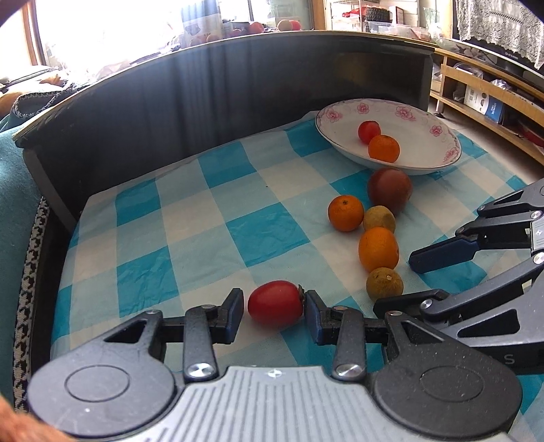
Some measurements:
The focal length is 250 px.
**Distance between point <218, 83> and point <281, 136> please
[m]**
about 0.102 metres

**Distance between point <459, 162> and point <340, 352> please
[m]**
about 0.319 metres

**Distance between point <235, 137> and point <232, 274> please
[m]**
about 0.194 metres

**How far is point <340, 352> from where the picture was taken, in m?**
about 0.069 metres

